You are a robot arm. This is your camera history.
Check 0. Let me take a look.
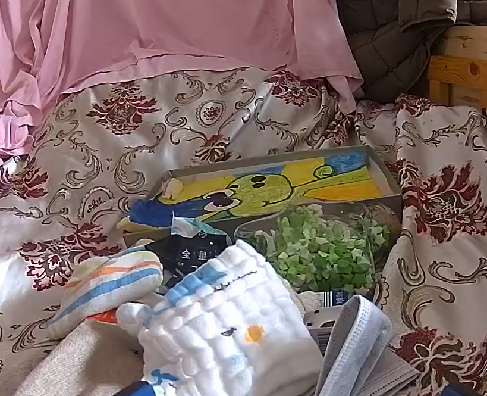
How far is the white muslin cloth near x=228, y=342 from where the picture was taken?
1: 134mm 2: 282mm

2

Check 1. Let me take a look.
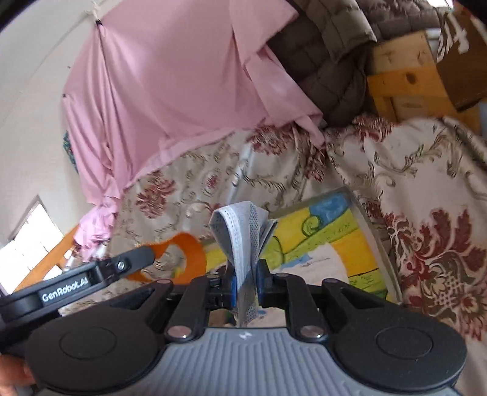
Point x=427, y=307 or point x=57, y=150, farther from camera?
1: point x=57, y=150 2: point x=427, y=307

1

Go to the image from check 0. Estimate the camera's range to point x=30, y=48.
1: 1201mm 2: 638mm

1

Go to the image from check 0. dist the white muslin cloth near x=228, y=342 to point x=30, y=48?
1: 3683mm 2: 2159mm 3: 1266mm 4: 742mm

3

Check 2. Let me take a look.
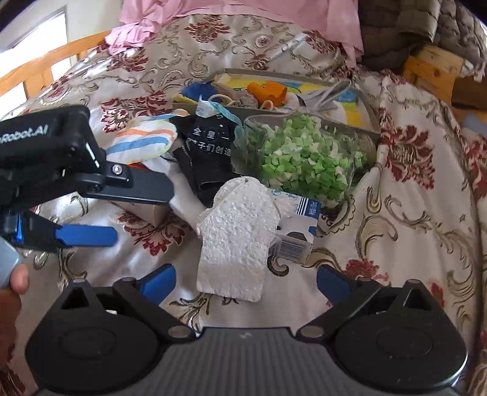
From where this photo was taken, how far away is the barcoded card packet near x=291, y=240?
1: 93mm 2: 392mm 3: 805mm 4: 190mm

4

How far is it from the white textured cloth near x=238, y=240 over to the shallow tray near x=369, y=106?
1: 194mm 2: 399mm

2

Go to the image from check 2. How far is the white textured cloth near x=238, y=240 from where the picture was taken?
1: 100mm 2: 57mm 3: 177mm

3

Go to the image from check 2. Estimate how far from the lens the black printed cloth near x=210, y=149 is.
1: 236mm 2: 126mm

1

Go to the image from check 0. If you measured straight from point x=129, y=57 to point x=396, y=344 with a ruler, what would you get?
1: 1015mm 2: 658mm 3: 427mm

1

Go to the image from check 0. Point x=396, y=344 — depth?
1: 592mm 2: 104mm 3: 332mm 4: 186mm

3

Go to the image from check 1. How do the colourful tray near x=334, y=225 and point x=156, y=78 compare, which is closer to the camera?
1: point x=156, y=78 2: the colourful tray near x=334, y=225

2

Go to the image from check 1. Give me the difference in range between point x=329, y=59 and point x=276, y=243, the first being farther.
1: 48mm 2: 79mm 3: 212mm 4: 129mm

2

